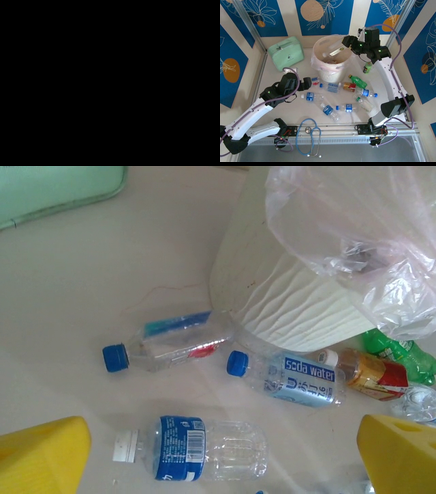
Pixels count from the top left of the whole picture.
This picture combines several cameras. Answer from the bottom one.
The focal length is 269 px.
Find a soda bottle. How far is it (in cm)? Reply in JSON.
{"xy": [299, 381], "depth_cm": 33.8}
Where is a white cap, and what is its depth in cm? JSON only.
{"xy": [126, 446], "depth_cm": 26.1}
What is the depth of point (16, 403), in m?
0.28
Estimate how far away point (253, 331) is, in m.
0.35
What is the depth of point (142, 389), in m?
0.33
